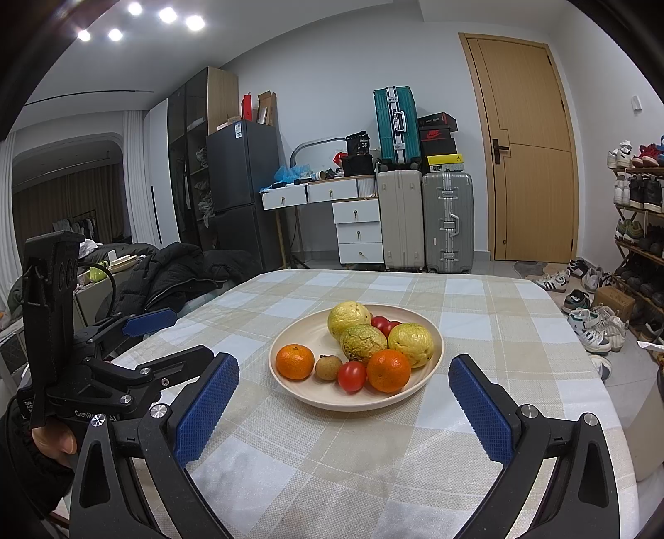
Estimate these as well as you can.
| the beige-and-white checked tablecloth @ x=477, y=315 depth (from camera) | 38 centimeters. |
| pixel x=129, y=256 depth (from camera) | 120 centimeters. |
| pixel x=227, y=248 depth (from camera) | 283 centimeters. |
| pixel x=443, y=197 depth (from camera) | 185 centimeters. |
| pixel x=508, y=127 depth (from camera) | 203 centimeters. |
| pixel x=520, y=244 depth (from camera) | 253 centimeters. |
